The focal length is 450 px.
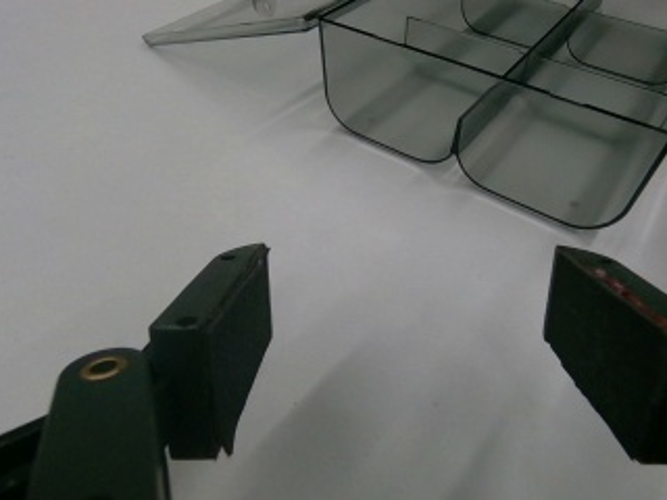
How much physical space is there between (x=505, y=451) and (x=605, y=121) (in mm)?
92

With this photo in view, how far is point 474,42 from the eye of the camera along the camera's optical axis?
0.771ft

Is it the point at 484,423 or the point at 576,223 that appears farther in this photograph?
the point at 576,223

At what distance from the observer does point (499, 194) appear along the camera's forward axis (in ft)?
0.522

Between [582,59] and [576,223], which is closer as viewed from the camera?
[576,223]

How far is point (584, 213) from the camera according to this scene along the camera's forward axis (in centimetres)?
14.4

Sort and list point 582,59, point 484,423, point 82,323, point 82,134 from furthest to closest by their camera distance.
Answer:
point 582,59 > point 82,134 > point 82,323 > point 484,423

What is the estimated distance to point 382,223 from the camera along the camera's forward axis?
15.3 centimetres

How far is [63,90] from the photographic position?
212mm

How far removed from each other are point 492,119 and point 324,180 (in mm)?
63

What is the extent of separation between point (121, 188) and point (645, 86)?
9.25 inches

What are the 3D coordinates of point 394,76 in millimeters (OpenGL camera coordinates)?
(21, 60, -155)

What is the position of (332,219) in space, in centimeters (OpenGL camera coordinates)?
(0.0, 1.0, -15.5)

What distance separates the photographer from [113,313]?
13.2cm

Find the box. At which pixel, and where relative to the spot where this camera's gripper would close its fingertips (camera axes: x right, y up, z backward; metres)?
(505, 115), offset (0.037, 0.050, -0.028)

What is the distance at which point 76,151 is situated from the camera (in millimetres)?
183

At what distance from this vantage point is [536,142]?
13.9 centimetres

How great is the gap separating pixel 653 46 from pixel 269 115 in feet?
0.690
